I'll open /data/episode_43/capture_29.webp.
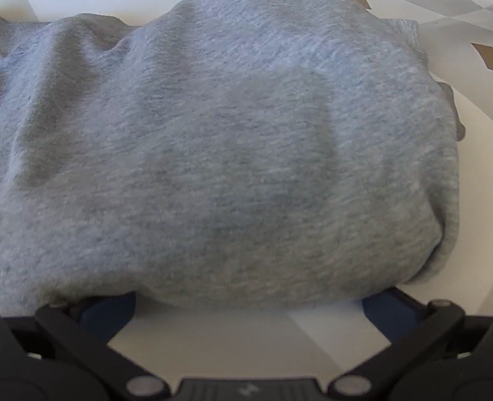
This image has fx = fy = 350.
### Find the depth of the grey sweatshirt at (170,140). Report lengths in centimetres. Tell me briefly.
I'd estimate 14.4 cm.

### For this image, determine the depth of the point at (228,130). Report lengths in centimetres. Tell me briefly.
It's roughly 14.3 cm from the lens.

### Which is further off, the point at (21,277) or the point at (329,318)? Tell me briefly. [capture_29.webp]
Farther: the point at (329,318)

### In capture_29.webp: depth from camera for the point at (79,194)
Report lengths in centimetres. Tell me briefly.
Approximately 12.4 cm.

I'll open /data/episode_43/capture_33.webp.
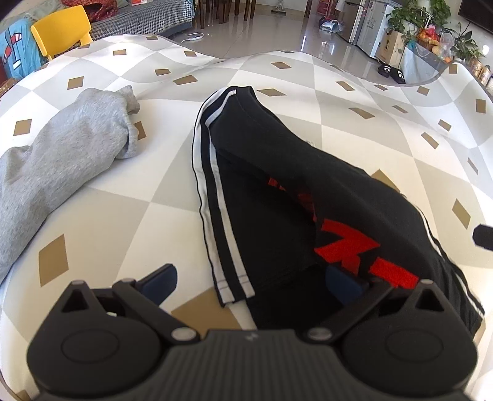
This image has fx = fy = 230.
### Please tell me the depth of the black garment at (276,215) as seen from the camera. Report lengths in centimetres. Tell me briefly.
About 20.4 cm from the camera.

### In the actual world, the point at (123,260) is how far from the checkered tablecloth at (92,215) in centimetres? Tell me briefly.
Around 6.7 cm, point to point.

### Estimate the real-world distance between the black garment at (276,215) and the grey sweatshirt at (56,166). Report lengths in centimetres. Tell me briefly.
Just about 23.5 cm.

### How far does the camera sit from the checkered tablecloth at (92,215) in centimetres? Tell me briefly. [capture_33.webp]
19.6 cm.

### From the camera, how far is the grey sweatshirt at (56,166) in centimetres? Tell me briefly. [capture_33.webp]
About 17.2 cm.

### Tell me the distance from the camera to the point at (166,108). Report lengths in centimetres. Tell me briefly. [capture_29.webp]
16.2 cm or so.

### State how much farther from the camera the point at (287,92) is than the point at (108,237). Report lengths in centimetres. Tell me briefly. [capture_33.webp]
The point at (287,92) is 20.8 cm farther back.

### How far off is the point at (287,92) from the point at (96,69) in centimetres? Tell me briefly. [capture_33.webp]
It comes to 51.1 cm.

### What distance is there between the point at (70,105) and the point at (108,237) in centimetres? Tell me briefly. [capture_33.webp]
24.5 cm

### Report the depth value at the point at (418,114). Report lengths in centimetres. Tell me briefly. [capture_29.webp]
About 13.7 cm.

